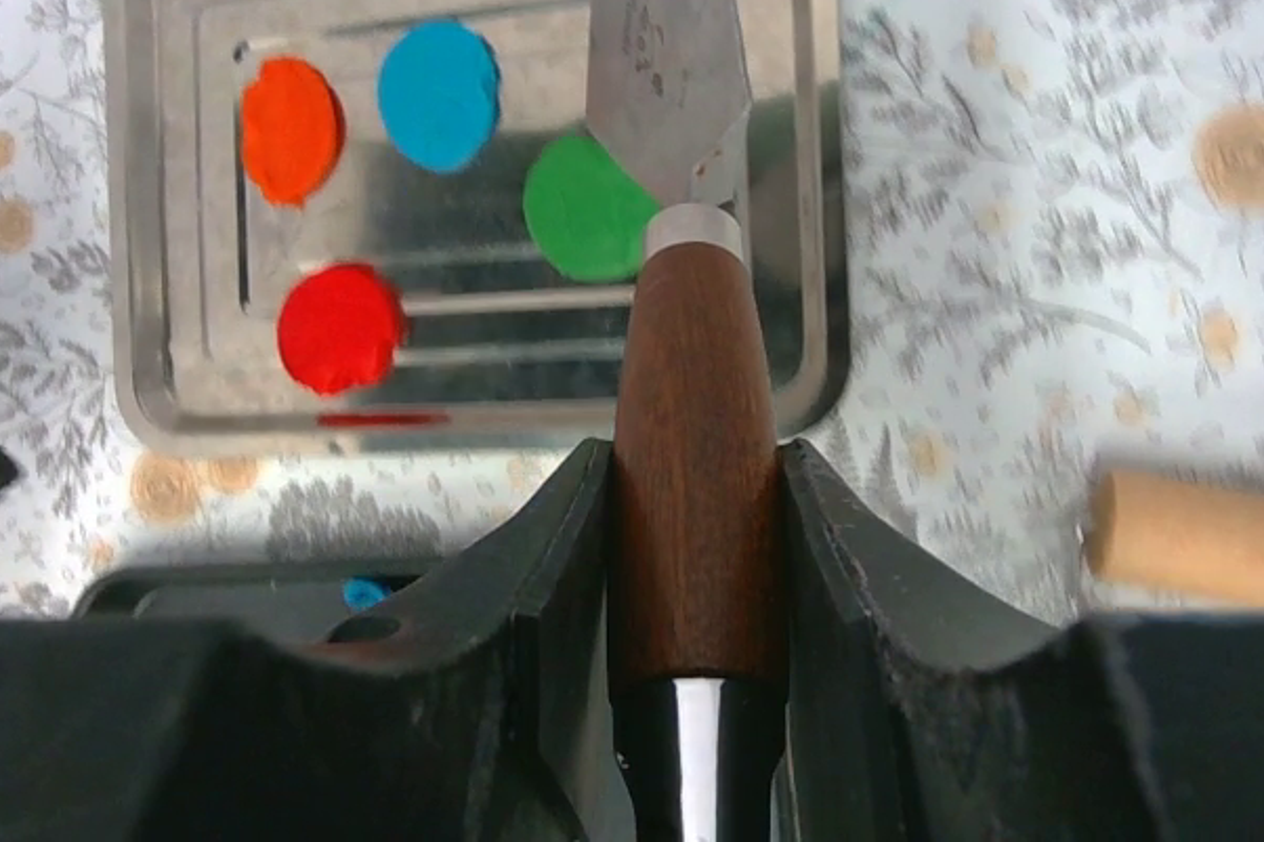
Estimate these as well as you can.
Relative to the handle near (696, 570), does the blade near (664, 28) belong to the foreground or the background of the shot?

the background

Viewed upside down, would the handle near (696, 570) look lower in the photo than the blade near (664, 28)?

no

If they were matching objects, which would take up more pixels in this wrist-camera shot, the handle near (696, 570) or the blade near (664, 28)?

the handle

